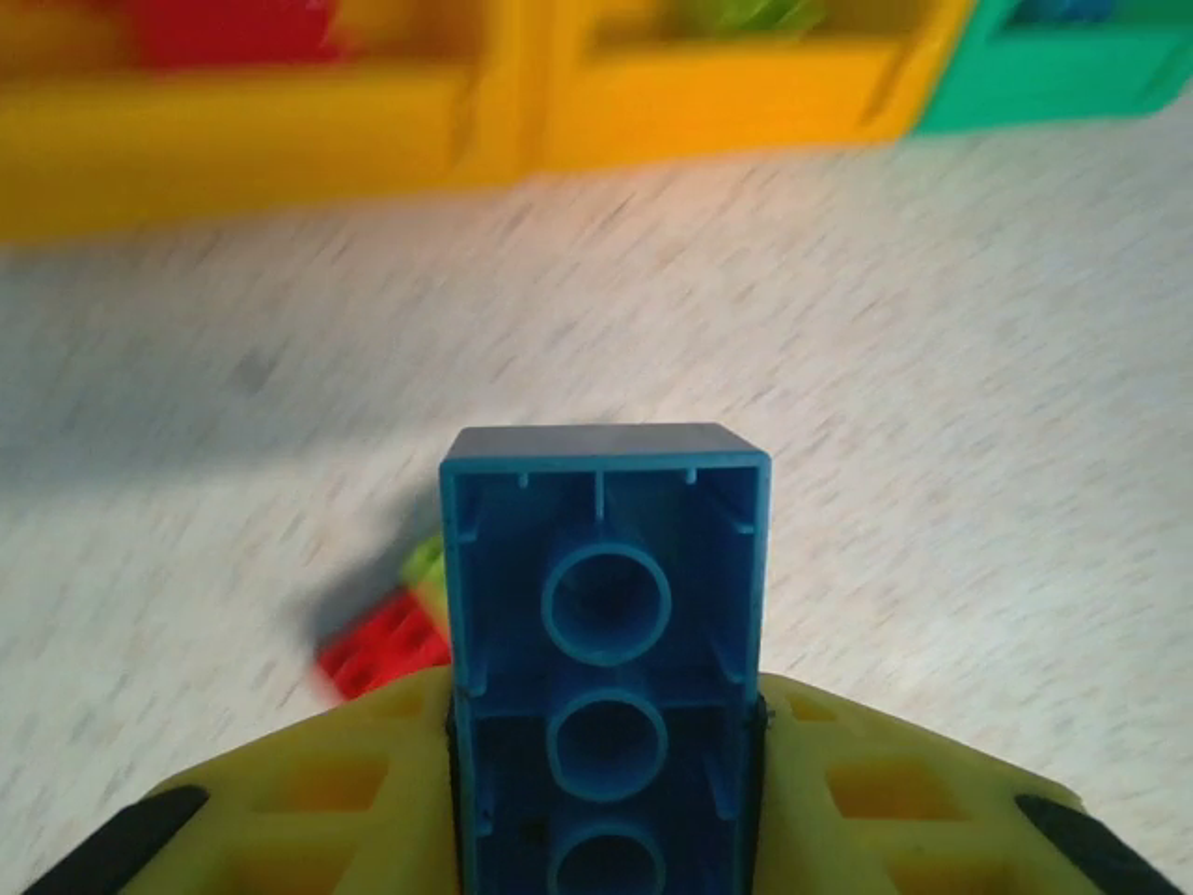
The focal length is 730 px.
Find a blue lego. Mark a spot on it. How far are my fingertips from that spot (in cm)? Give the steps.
Where the fingertips would meet: at (606, 713), depth ≈ 9.3 cm
Blue lego: at (603, 541), depth ≈ 7.5 cm
Forward = object depth - fingertip depth = 7.5 - 9.3 = -1.8 cm
Right of the fingertips ≈ -0.1 cm
Down from the fingertips ≈ -2.4 cm
Total distance = sqrt(forward^2 + right^2 + down^2) = sqrt((-1.8)^2 + (-0.1)^2 + (-2.4)^2) = 3.0 cm
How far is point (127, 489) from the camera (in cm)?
17.1
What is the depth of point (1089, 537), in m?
0.277
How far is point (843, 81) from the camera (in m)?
0.195
